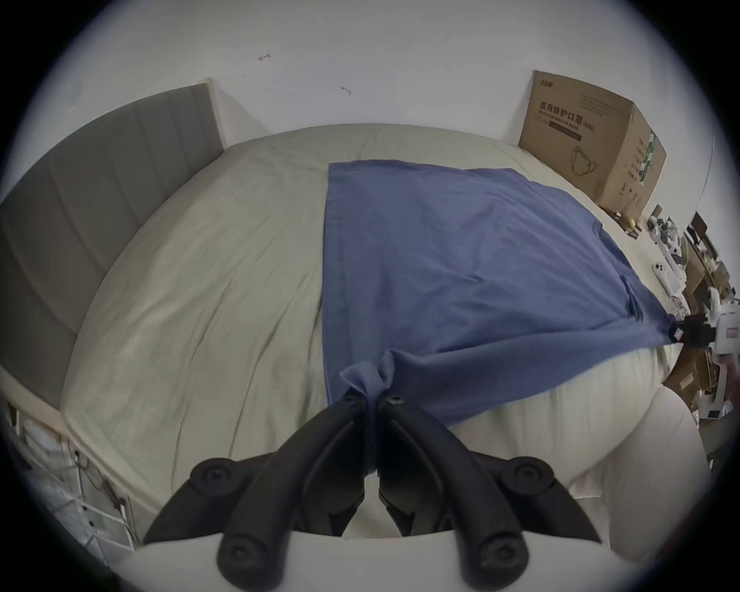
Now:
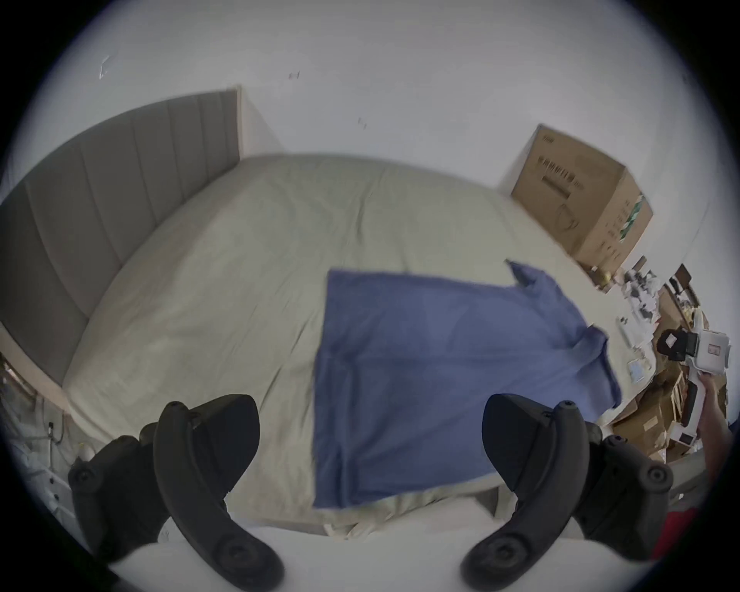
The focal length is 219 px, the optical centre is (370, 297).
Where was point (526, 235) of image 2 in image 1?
[545, 179]
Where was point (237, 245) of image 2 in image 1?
[217, 220]
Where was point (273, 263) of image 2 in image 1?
[256, 228]
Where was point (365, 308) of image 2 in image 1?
[378, 259]
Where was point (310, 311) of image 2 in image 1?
[303, 273]
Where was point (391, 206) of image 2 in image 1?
[393, 156]
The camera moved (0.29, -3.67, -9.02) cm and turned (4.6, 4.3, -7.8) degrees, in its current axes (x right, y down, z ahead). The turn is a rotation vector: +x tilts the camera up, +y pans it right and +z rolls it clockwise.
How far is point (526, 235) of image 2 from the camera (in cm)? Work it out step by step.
Match in image 1: (545, 179)
Lens distortion: too large to triangulate
Depth by eye ≈ 66.1 cm
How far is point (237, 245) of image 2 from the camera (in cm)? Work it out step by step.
Match in image 1: (217, 220)
Lens distortion: too large to triangulate
Depth by eye ≈ 37.6 cm
